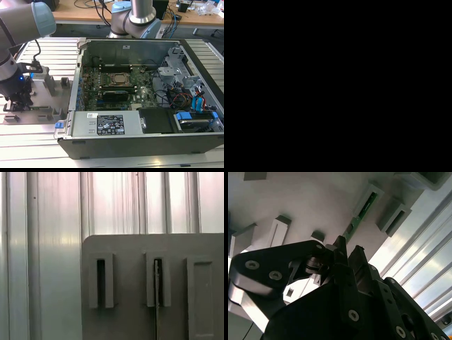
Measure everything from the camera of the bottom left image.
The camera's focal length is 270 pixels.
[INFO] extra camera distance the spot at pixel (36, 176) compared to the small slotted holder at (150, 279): 3.6 cm
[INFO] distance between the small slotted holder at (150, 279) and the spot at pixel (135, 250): 2.6 cm
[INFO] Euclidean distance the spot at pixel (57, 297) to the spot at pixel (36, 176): 9.2 cm
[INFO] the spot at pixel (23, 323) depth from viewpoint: 20.3 cm
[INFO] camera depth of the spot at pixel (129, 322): 18.9 cm
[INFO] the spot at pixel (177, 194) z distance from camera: 20.2 cm
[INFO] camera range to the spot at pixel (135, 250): 19.2 cm
